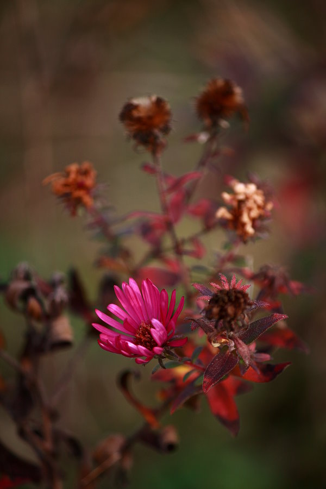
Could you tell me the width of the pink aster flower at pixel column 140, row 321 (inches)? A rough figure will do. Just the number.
1
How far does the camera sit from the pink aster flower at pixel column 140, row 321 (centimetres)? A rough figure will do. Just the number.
23
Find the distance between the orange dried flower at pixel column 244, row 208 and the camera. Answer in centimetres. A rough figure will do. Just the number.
25
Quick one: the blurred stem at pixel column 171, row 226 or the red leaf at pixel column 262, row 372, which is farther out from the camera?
blurred stem
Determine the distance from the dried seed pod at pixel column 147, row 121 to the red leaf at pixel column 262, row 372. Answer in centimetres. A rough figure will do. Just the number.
10
